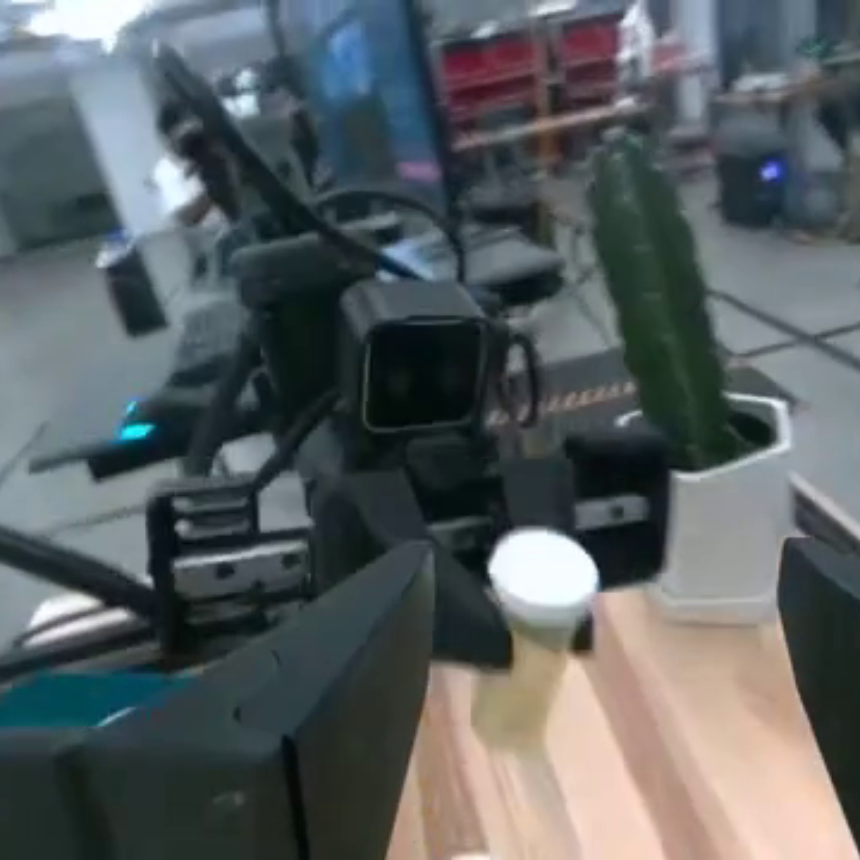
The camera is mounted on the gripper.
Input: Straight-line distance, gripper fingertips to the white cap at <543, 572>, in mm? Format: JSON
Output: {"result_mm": 83}
